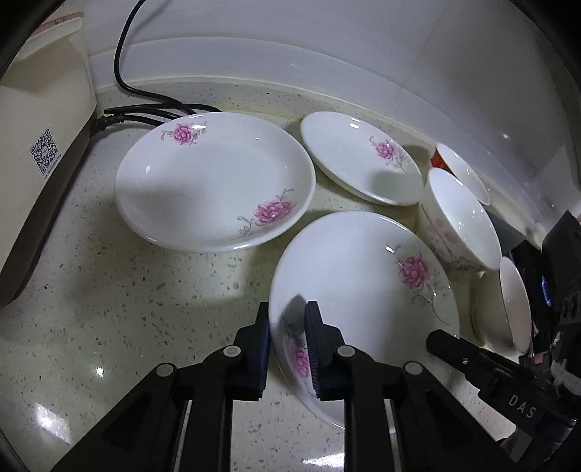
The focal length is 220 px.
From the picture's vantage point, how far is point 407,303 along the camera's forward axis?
0.150m

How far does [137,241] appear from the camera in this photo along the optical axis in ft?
0.417

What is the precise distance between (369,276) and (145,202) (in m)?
0.176

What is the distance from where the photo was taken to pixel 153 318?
109mm

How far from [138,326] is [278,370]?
0.086 metres

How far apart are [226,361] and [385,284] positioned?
127 millimetres

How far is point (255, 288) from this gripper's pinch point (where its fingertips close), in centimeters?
2.2

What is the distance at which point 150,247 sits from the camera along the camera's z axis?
5.02 inches

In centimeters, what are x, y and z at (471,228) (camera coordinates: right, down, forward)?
(19.8, -2.2, 17.5)

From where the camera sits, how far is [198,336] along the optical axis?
11.2 centimetres

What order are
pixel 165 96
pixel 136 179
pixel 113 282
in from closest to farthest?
1. pixel 113 282
2. pixel 136 179
3. pixel 165 96

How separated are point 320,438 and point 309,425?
0.012 m

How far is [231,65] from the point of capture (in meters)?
0.180

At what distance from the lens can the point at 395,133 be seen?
0.253 m

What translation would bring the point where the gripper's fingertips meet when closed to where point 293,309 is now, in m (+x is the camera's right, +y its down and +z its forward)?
(0.005, -0.001, -0.008)

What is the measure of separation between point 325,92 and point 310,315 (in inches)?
9.91

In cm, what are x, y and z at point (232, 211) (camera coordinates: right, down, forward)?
(-3.9, -2.8, 15.7)

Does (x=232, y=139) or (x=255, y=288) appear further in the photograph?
(x=232, y=139)

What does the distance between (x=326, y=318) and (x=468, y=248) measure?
4.49 inches

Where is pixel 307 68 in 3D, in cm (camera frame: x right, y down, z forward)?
(2.4, -20.5, 18.9)

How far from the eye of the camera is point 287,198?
0.169 m

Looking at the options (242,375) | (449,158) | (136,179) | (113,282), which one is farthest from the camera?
(449,158)

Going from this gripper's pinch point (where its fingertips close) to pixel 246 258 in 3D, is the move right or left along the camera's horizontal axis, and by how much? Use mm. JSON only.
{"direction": "left", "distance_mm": 25}

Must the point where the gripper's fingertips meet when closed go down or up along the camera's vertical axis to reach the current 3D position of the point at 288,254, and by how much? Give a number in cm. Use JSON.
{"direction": "up", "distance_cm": 3.2}

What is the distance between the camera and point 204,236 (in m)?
0.141

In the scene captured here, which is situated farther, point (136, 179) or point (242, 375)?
point (136, 179)

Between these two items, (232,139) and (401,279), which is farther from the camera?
(232,139)
